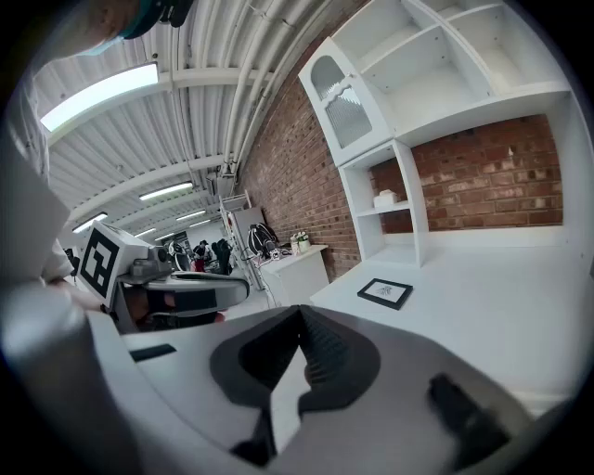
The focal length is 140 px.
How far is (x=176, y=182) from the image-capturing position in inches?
111.04

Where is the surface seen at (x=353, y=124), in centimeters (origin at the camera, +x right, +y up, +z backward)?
(23.6, 47.7, -48.7)

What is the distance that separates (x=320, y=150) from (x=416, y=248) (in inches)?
40.19

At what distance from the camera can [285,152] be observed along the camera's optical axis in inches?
58.01

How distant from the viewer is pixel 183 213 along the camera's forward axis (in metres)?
3.662

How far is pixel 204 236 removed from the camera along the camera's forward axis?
12.621ft

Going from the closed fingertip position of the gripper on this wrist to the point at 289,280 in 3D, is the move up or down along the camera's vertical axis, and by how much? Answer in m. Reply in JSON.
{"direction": "down", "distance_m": 0.336}

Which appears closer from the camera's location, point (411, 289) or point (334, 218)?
point (411, 289)

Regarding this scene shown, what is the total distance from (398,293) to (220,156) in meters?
3.544

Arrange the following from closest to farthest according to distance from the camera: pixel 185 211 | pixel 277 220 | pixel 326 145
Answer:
1. pixel 326 145
2. pixel 277 220
3. pixel 185 211

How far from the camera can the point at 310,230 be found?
1568mm

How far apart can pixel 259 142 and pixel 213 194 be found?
2652 mm

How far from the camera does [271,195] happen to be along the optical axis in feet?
6.976

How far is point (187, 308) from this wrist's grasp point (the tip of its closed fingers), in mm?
98

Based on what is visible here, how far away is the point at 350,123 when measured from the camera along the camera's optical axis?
1.626 feet

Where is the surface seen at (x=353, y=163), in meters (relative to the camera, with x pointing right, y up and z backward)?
(0.252, 0.329, -0.576)

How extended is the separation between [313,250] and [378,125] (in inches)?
42.96

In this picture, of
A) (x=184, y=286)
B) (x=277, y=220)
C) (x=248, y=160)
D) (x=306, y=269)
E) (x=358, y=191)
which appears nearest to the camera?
(x=184, y=286)

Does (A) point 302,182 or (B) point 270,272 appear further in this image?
(A) point 302,182

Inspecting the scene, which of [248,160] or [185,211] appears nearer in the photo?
[248,160]

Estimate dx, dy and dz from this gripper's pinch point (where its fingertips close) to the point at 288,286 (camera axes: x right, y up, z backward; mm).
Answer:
(-79, -386, -1060)

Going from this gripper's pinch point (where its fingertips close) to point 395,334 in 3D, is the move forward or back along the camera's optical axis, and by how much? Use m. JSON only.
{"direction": "back", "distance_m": 0.054}

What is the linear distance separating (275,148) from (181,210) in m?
3.931

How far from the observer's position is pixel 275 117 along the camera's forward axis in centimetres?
139.4

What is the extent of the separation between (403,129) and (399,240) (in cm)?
58.0

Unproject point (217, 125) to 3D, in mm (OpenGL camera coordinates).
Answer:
(-1315, 1796, -1750)

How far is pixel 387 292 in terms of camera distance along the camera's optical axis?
1.304ft
